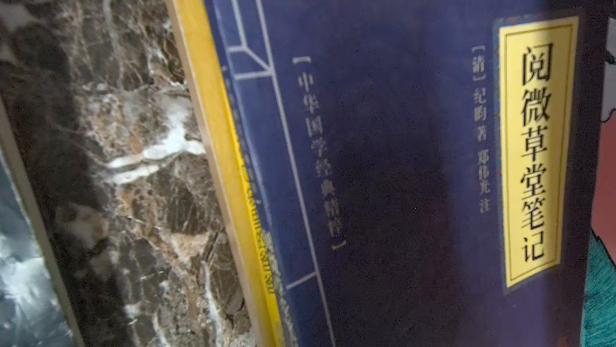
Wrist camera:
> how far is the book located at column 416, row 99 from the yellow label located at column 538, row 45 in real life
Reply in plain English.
About 5.0 cm, straight-line.
